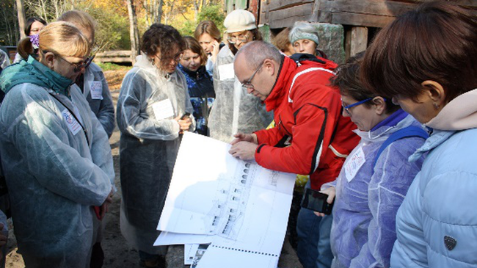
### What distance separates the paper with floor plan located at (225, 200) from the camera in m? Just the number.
1.7

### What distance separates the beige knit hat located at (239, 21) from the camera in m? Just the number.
2.9

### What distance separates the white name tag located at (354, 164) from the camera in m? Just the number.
1.5

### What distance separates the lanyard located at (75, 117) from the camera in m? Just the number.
1.8

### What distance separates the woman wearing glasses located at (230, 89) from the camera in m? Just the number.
2.8

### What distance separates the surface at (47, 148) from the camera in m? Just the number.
1.7

